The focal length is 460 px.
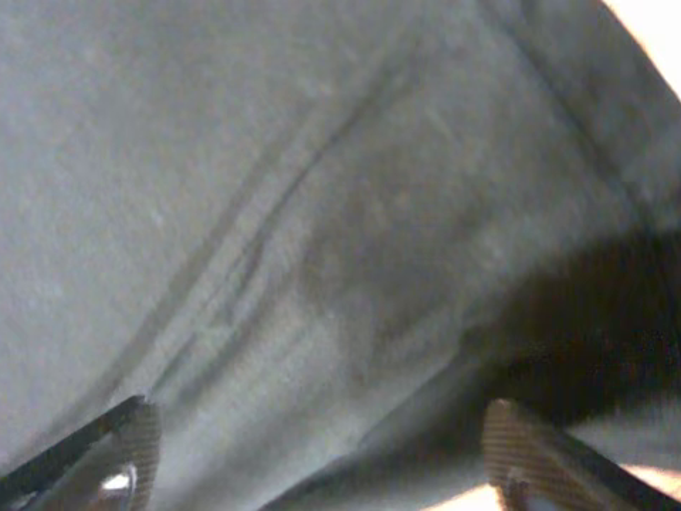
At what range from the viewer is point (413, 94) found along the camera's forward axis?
122mm

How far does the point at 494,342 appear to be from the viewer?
0.134 metres

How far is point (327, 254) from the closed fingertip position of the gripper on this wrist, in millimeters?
66

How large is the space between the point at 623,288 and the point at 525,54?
6.2 cm

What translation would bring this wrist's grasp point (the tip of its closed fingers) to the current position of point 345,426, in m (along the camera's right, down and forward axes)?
(0.006, 0.032, 0.086)

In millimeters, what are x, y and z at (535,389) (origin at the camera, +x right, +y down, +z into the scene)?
(55, 38, 131)

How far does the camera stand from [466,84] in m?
0.117

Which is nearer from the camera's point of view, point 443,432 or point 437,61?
point 437,61

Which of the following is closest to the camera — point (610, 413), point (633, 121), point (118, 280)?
point (633, 121)

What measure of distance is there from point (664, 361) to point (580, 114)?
6.5 centimetres

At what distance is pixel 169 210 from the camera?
0.537 feet

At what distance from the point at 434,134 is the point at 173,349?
0.141 metres

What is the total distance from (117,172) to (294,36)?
0.085 meters

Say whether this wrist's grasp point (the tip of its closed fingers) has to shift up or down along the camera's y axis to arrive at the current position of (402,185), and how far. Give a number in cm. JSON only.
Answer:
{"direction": "up", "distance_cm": 5.5}

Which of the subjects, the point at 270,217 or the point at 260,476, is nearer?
the point at 270,217

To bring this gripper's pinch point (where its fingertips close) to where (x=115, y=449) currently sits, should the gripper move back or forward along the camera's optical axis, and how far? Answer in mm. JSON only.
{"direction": "back", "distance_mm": 20}

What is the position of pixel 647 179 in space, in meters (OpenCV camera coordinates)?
(0.069, -0.017, 0.106)

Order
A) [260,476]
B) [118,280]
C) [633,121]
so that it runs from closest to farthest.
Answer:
[633,121] → [118,280] → [260,476]

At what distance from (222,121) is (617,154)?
0.108 meters

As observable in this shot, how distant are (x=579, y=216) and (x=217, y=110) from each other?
4.18 inches

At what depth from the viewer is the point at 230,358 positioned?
0.612 feet

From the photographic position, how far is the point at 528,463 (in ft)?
0.255

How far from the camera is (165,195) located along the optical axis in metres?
0.161

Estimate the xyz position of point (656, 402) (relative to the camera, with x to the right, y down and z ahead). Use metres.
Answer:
(0.080, 0.037, 0.119)

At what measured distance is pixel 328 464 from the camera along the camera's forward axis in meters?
0.190

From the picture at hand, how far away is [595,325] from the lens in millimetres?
122
